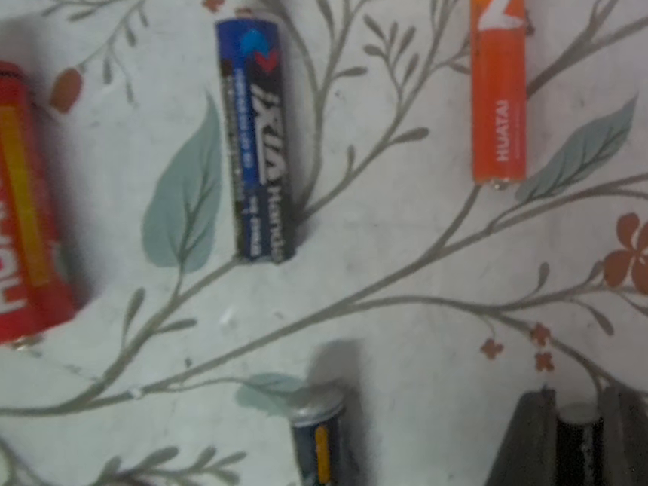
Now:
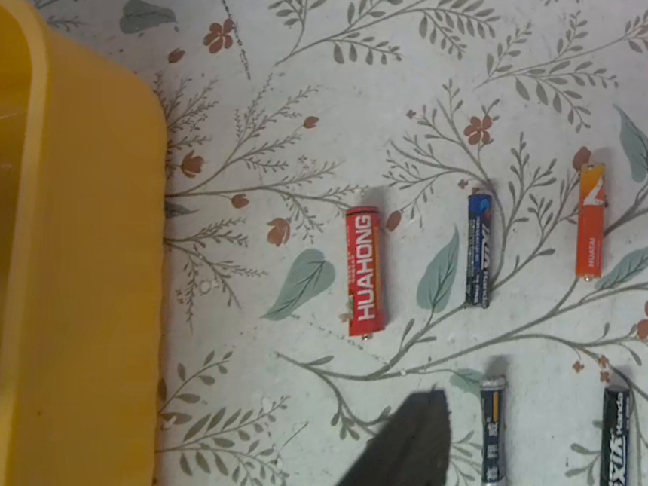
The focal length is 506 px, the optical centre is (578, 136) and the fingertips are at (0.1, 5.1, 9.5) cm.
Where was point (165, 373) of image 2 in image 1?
out of view
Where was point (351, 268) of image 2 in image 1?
out of view
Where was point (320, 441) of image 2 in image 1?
out of view
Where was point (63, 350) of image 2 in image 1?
out of view
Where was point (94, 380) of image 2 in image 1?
out of view
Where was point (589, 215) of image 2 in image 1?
[493, 52]
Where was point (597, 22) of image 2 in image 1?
out of view
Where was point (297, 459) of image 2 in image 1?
out of view
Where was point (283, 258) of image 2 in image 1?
out of view
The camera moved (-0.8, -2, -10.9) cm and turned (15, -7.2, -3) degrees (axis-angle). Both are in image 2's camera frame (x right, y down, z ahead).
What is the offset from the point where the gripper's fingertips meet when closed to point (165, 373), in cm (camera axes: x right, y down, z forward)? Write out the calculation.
Match in image 1: out of view, so can't triangulate
Estimated depth: about 21.4 cm
Right of the camera: about -17.5 cm
Down from the camera: about 9.4 cm
Offset = (right, down, depth) - fingertips = (-17.5, 9.4, 21.4) - (0.1, 5.1, 9.5) = (-17.6, 4.3, 11.9) cm
Would closing now pinch that exact spot? no
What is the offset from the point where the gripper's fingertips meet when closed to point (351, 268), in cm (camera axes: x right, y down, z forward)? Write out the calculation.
Match in image 1: out of view, so can't triangulate
Estimated depth: about 20.3 cm
Right of the camera: about -9.1 cm
Down from the camera: about 5.0 cm
Offset = (right, down, depth) - fingertips = (-9.1, 5.0, 20.3) - (0.1, 5.1, 9.5) = (-9.2, -0.1, 10.8) cm
Would closing now pinch that exact spot? no
